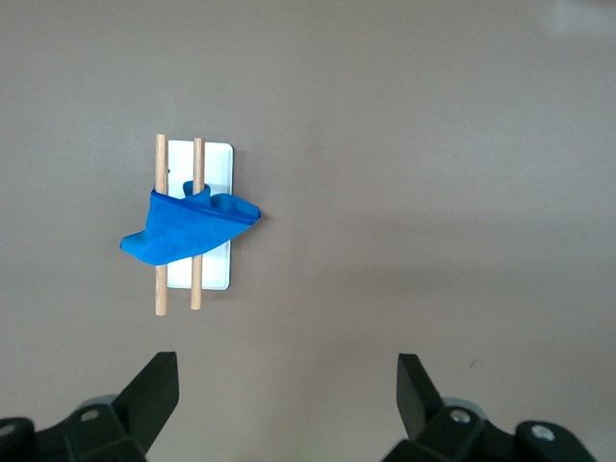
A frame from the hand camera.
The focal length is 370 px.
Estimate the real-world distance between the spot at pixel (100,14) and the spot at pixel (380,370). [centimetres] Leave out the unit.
74
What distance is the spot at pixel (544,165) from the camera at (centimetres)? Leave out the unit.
63
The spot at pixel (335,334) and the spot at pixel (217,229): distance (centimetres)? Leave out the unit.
29
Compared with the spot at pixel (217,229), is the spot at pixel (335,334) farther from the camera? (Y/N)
Y.
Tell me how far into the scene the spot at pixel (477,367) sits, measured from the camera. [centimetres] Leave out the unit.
68
